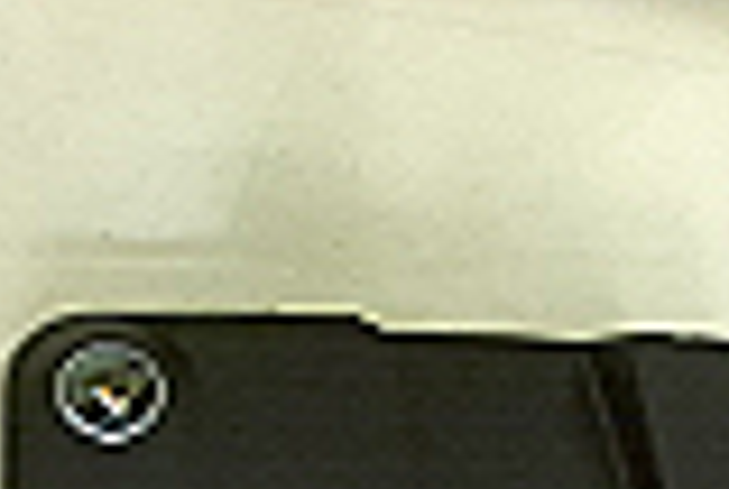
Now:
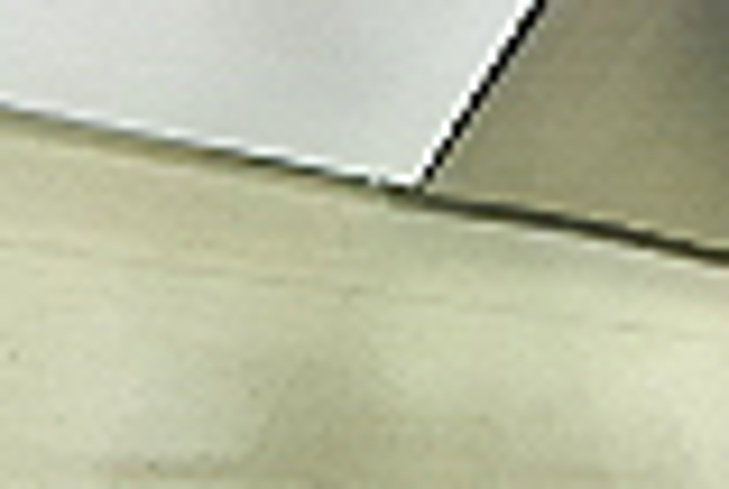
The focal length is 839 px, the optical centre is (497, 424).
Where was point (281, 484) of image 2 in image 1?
[241, 283]
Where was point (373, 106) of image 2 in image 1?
out of view
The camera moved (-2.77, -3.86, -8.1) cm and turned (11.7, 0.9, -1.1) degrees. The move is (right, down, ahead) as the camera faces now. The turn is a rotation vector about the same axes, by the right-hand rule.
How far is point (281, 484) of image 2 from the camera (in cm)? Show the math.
Same point in image 1: (241, 283)
Lens distortion: small
With the camera's turn undone = (241, 283) rotated by (-11.7, -0.9, 1.1) degrees = (231, 450)
Disparity in x = 231 - 281 = -50 px
Pixels from centre = 231 - 497 = -266 px
Depth = (focal length * move right - pixels from centre * move ahead) / disparity = (839 * (-2.77) - (-266) * (-8.1)) / (-50) = (-2324.03 - 2154.6) / (-50) = -4478.63 / (-50) = 89.6 cm
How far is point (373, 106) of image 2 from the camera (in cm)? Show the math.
Same point in image 1: out of view, so can't triangulate
Depth by eye ~ 88.1 cm
